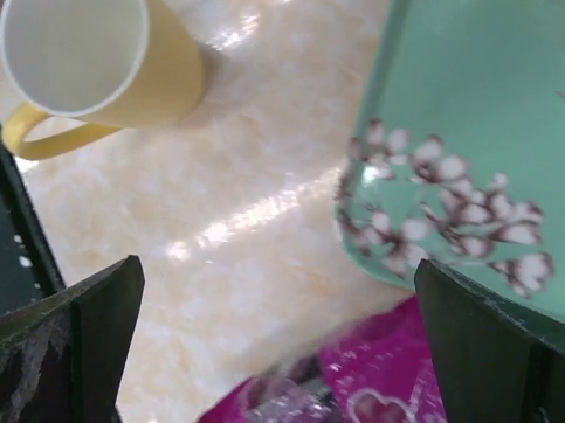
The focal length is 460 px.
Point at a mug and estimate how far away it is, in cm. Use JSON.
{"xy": [95, 50], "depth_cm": 27.5}
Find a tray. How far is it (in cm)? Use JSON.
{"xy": [503, 165], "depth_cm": 27.2}
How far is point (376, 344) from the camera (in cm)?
23.2
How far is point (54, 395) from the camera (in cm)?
9.2
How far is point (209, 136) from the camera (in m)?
0.313
